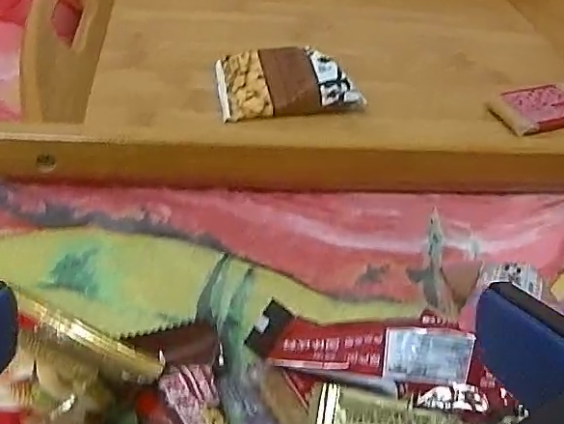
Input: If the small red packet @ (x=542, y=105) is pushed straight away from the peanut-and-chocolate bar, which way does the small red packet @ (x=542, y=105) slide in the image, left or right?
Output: right
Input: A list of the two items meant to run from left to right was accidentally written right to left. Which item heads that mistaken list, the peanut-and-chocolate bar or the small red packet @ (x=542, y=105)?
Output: the small red packet
